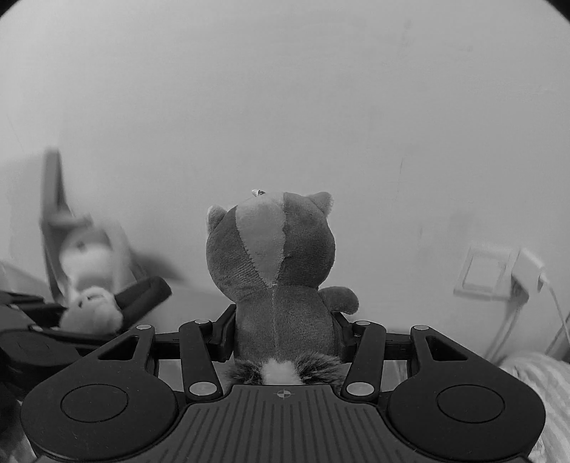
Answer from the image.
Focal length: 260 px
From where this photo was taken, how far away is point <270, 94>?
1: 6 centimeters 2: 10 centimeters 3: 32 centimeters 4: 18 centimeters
3
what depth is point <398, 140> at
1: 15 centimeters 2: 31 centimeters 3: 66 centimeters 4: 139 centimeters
2
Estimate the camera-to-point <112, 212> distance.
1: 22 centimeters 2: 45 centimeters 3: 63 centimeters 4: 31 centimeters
2
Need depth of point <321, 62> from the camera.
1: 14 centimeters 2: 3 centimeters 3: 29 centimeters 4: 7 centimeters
3
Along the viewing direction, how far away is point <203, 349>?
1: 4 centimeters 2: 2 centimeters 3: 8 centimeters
3
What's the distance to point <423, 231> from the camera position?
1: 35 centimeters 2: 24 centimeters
1
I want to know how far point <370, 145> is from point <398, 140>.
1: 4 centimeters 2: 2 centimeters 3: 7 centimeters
1
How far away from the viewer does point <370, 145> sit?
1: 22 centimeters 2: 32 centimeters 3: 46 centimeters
2
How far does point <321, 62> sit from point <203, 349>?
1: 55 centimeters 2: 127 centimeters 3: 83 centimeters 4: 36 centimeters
4
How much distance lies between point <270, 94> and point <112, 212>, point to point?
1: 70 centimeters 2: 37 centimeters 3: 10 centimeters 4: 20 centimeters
2
